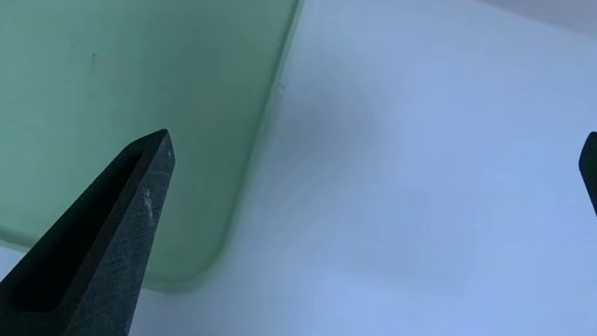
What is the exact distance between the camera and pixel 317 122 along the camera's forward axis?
0.317 m

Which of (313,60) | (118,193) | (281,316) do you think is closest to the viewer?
(118,193)

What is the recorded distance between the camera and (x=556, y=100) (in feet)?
1.059

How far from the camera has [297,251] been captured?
0.305m

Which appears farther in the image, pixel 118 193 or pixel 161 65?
pixel 161 65

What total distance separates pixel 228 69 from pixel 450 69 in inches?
5.27

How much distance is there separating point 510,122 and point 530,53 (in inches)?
1.85

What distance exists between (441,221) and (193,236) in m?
0.142

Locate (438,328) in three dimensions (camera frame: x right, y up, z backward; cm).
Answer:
(8.0, -9.1, -29.9)

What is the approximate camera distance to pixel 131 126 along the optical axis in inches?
12.28

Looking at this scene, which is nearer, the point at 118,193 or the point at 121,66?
the point at 118,193

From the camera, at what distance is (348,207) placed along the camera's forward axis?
31.0cm

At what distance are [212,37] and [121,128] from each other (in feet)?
0.244

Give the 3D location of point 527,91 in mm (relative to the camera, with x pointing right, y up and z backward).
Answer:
(142, 47, -323)

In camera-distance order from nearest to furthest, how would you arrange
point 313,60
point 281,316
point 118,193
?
point 118,193 → point 281,316 → point 313,60

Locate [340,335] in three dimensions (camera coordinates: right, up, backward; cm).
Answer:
(2.4, -9.4, -29.8)

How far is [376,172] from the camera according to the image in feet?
1.027

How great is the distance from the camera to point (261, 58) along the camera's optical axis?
1.050 ft

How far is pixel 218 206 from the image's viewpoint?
0.305m

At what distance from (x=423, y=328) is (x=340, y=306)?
49 mm

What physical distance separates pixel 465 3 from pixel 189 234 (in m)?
0.218

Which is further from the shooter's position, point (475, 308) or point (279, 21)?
point (279, 21)

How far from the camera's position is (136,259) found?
0.101 m
